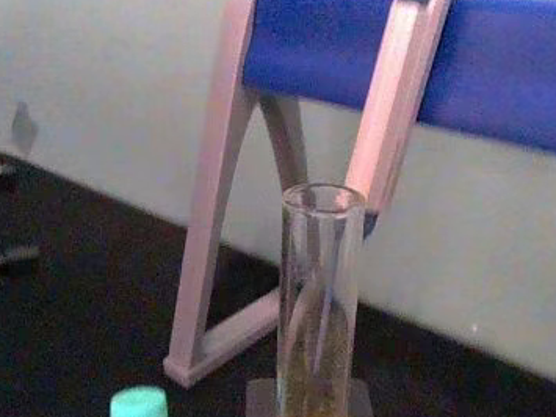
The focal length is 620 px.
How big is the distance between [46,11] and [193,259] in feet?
1.47

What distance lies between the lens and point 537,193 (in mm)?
415

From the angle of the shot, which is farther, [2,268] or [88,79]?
[88,79]

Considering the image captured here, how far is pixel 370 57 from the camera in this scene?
0.33 metres

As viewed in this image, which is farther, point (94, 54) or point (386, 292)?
point (94, 54)

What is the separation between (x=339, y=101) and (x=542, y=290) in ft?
0.70

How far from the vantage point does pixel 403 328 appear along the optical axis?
49.8cm

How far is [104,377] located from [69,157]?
40.7 cm

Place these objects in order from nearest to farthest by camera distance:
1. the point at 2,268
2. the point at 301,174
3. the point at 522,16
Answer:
the point at 522,16
the point at 2,268
the point at 301,174

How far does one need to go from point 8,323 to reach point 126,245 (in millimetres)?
151

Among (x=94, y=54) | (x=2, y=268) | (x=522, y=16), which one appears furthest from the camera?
(x=94, y=54)

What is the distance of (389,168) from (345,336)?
188 millimetres

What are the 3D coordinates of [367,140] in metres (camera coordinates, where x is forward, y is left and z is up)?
(0.299, -0.043, 0.033)

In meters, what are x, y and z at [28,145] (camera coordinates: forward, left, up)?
(0.824, 0.333, 0.085)

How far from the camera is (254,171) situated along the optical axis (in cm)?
58.1

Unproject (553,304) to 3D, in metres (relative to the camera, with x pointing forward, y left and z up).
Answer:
(0.433, -0.194, -0.068)

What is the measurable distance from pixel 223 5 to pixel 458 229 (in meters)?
0.28

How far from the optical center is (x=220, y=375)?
17.36 inches

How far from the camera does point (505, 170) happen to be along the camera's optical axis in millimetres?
424

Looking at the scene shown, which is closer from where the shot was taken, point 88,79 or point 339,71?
point 339,71

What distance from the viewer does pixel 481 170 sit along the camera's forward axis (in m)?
0.43

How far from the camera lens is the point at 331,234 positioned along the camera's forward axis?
0.378 ft

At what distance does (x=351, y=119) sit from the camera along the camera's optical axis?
494mm
